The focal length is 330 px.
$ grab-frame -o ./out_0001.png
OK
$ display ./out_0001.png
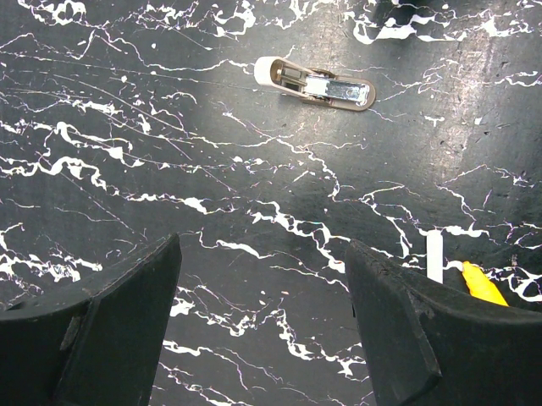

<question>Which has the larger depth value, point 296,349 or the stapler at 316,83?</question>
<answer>point 296,349</answer>
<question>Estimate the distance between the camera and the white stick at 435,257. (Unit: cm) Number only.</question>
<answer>30.3</answer>
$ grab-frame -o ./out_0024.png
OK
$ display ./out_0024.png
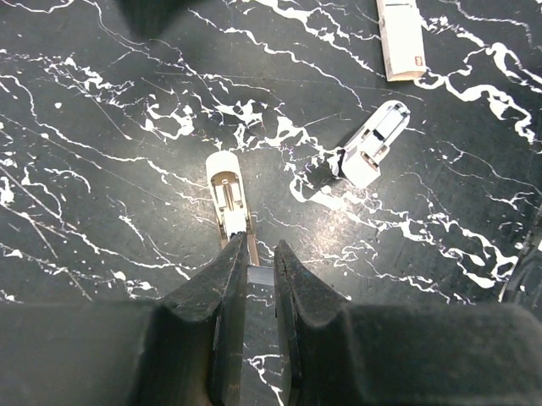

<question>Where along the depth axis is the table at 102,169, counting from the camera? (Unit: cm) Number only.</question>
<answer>26.8</answer>
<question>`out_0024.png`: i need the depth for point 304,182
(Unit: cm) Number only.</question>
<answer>28.2</answer>
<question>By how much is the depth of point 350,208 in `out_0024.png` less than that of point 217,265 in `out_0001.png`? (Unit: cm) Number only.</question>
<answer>7.9</answer>
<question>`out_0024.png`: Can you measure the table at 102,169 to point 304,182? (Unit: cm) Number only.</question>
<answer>16.7</answer>
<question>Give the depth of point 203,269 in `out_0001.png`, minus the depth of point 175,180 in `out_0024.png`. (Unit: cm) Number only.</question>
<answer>9.6</answer>
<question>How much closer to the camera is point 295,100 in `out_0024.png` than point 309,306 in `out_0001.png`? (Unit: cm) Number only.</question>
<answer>6.3</answer>
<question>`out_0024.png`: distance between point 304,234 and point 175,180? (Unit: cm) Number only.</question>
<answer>11.6</answer>
